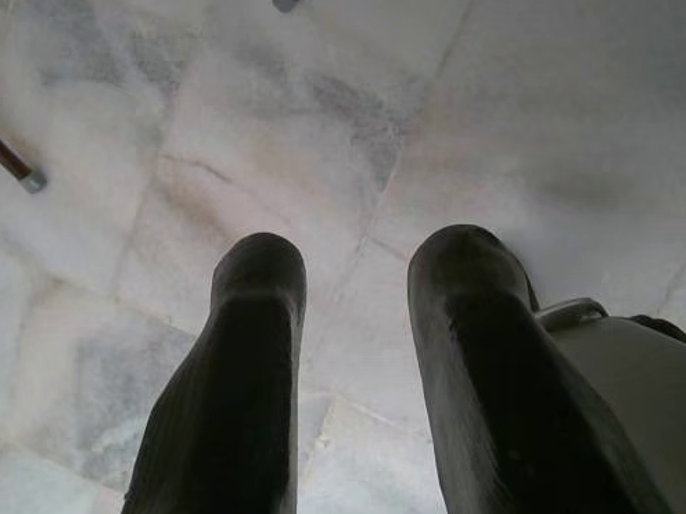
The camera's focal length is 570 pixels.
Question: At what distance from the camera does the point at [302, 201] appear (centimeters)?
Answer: I'd say 58.4 centimeters.

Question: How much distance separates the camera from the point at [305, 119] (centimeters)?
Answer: Maybe 57.3 centimeters.

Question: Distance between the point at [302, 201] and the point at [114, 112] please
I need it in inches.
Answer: Approximately 9.2 inches.

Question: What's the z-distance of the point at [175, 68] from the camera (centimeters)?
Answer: Close to 58.8 centimeters.

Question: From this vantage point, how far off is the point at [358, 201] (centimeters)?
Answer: I'd estimate 57.4 centimeters.

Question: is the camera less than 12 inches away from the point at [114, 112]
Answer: no

